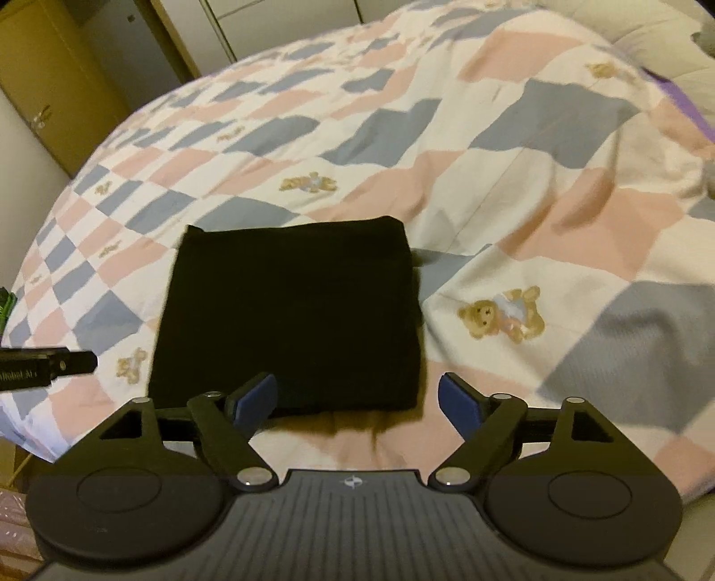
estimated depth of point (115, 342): 0.412m
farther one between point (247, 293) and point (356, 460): point (247, 293)
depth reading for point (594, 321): 0.200m
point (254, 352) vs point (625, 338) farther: point (254, 352)
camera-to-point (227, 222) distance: 0.458m
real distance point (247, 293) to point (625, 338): 0.347m
